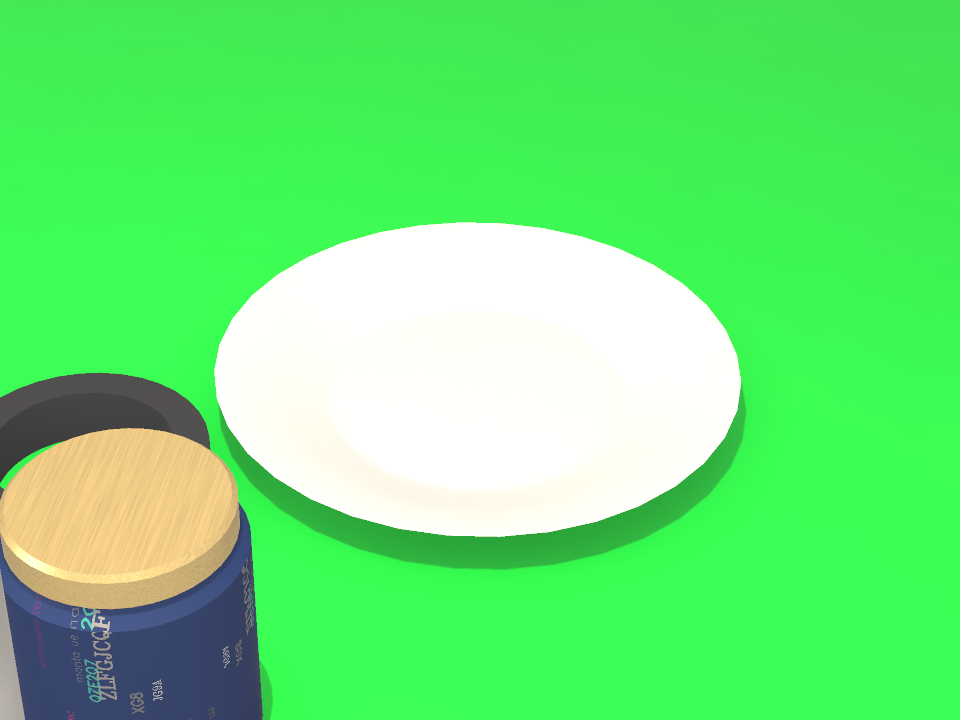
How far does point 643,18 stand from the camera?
1.211 metres

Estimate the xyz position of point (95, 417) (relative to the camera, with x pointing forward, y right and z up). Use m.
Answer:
(0.874, -0.166, -0.025)

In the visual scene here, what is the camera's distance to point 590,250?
0.969 metres

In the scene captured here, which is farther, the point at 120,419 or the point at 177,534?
the point at 120,419

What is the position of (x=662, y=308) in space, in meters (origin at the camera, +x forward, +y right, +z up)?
(0.937, 0.084, 0.024)

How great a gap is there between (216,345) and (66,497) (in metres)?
0.265

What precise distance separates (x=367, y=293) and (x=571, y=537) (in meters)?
0.183

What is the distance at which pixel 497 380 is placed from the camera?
0.911 meters

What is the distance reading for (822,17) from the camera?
1.216 m

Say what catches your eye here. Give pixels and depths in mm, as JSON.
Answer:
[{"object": "plate", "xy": [477, 379], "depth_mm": 912}]

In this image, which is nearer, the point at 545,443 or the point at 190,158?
the point at 545,443

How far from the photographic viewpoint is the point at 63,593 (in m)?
0.652

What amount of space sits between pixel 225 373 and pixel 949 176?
1.367 feet

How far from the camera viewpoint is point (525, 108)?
1.120 meters

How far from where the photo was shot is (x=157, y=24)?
119.4cm

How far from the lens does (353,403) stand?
0.896 meters

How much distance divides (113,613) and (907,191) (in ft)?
1.816

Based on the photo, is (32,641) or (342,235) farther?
(342,235)
